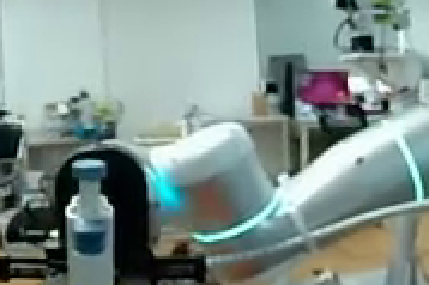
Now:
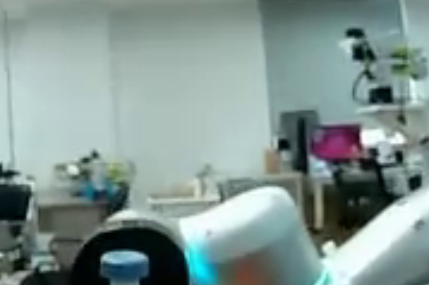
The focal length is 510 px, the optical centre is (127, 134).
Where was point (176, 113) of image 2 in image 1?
[164, 55]
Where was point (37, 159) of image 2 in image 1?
[27, 99]
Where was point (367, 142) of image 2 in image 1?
[354, 89]
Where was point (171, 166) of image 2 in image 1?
[159, 106]
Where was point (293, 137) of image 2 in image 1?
[281, 81]
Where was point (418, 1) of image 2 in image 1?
out of view
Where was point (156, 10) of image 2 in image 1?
out of view
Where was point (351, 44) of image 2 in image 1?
out of view
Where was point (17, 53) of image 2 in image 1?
out of view
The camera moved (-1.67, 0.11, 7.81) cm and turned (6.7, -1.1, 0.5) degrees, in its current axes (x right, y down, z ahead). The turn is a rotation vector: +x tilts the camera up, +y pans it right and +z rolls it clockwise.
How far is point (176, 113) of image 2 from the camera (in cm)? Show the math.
Same point in image 1: (164, 55)
Lens distortion: small
Corrected for the turn = (164, 55) rotated by (-6.7, 1.1, -0.5) degrees = (173, 115)
Shift in x = 173 − 176 = -3 px, too small to triangulate
Depth ≈ 502.7 cm
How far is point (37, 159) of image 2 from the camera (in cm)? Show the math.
Same point in image 1: (27, 99)
Lens distortion: small
Corrected for the turn = (27, 99) rotated by (-6.7, 1.1, -0.5) degrees = (37, 160)
Shift in y = 160 − 159 = 1 px, too small to triangulate
Depth ≈ 493.2 cm
